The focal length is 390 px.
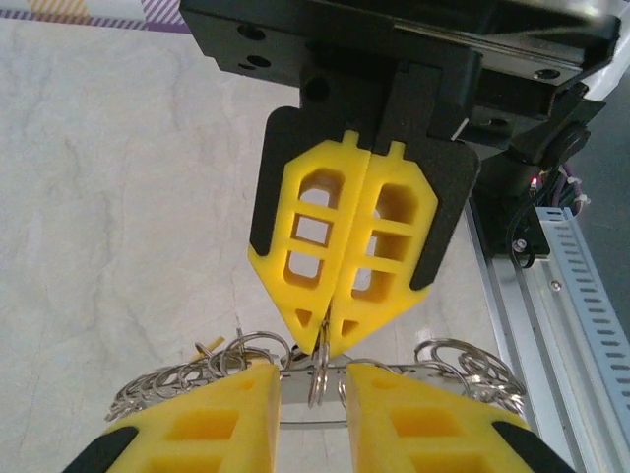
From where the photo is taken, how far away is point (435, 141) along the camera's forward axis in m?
0.090

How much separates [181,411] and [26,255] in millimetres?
383

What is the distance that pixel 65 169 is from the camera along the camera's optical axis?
0.422m

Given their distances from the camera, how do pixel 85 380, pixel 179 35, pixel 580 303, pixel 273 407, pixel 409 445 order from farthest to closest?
pixel 179 35
pixel 580 303
pixel 85 380
pixel 273 407
pixel 409 445

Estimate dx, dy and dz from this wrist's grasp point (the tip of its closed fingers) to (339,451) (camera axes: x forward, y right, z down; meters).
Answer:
(0.201, 0.022, 0.129)

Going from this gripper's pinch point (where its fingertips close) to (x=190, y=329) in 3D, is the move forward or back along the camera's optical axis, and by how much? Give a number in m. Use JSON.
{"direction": "forward", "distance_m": 0.244}

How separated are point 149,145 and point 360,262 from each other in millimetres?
419

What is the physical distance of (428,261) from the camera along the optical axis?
10.1 centimetres

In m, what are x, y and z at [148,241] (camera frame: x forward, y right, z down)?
(0.381, -0.159, 0.004)

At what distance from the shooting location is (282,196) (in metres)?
0.097

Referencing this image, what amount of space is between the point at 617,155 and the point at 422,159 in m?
0.560

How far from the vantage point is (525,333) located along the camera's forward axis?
35.8 cm

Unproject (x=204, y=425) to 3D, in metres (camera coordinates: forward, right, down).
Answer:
(0.072, -0.020, 0.035)

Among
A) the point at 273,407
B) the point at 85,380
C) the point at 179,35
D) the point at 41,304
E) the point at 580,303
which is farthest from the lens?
the point at 179,35

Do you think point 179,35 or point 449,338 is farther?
point 179,35

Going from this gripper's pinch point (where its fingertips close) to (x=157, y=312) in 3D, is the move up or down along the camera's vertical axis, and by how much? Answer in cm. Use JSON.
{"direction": "down", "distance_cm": 3.2}

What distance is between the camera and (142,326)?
0.335m

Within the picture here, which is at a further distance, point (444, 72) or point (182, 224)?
point (182, 224)

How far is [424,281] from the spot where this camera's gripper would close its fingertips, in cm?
3.9

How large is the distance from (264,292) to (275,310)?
2.1 cm

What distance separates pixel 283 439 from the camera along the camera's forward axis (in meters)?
0.296

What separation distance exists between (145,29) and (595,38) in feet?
2.276

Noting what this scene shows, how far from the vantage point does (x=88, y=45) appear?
1.791ft

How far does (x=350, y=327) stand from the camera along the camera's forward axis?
11.1cm

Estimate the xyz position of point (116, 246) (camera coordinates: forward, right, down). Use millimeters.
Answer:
(376, -188, 9)

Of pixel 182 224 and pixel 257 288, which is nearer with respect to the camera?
pixel 257 288

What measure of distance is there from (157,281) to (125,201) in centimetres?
10.5
